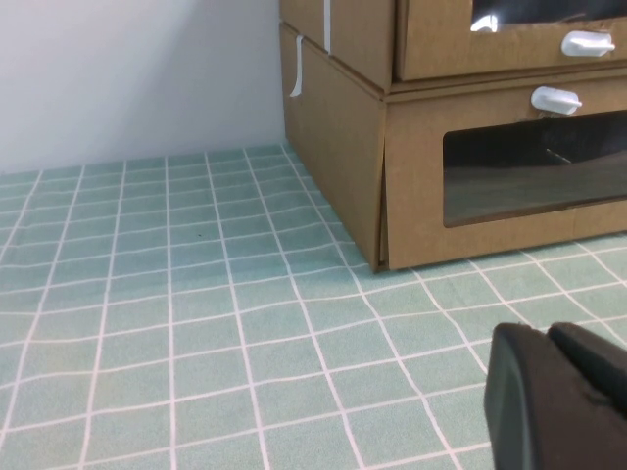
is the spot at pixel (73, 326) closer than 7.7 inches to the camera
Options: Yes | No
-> No
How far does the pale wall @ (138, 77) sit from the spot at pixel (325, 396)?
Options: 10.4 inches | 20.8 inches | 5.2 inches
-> 20.8 inches
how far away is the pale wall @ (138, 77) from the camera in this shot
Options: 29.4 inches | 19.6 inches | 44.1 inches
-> 29.4 inches
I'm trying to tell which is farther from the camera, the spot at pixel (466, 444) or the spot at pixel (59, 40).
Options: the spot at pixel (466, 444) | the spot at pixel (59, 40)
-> the spot at pixel (59, 40)
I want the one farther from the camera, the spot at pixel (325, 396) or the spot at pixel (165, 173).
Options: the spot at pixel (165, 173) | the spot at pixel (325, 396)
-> the spot at pixel (165, 173)
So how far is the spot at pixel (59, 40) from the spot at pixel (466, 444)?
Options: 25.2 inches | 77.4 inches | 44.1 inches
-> 25.2 inches
